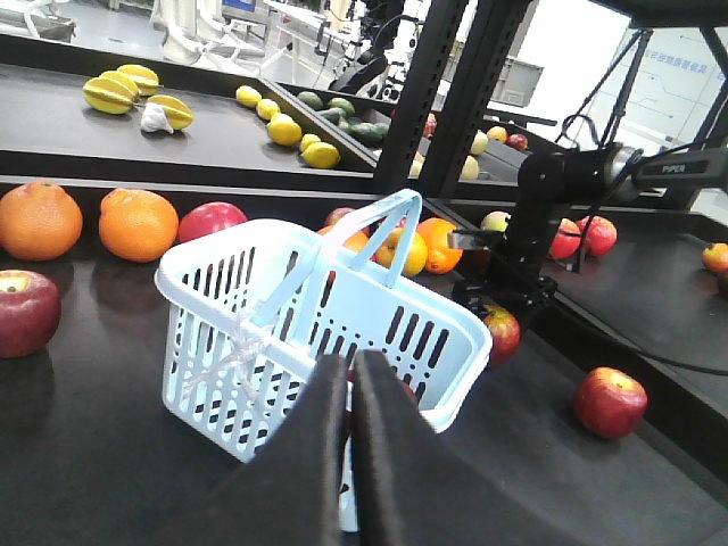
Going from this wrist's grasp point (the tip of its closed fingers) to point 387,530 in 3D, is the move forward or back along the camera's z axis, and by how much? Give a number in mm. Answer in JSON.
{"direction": "back", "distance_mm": 60}

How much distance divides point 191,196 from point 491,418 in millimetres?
495

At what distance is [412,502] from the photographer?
0.07m

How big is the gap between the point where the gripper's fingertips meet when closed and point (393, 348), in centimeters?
45.2

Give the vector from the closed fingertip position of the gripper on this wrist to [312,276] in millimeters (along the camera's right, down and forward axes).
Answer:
(-27, -13, 255)

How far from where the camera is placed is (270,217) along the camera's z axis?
895 mm

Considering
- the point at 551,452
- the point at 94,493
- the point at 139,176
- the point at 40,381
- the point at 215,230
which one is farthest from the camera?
the point at 139,176

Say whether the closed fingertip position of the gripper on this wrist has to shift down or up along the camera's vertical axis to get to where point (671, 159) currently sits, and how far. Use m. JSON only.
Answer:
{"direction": "up", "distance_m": 0.116}

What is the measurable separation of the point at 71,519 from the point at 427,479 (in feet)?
1.37

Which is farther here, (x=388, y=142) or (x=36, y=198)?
(x=388, y=142)

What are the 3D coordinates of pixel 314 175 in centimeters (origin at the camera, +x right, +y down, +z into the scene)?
(-6.9, -14.1, 103.0)

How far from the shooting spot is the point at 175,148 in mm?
1115

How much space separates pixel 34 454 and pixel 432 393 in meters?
0.34

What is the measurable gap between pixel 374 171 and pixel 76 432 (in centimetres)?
75.6

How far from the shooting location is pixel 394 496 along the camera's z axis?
0.07m

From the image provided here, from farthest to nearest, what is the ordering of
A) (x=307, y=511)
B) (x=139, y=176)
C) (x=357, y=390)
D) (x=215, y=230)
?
1. (x=139, y=176)
2. (x=215, y=230)
3. (x=357, y=390)
4. (x=307, y=511)

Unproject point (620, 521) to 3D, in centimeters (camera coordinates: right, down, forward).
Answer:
(26.5, 26.5, 55.9)

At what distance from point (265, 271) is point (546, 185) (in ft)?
1.05

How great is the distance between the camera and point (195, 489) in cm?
44.9

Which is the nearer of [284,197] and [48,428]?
[48,428]

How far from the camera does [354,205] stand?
97.8 centimetres

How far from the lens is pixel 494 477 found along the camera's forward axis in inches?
22.11

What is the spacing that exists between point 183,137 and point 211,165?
32.3 cm

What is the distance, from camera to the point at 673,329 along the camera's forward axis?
1036mm

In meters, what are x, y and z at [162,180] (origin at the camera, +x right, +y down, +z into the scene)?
(-0.293, -0.111, 0.868)

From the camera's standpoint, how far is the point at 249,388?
44.5 cm
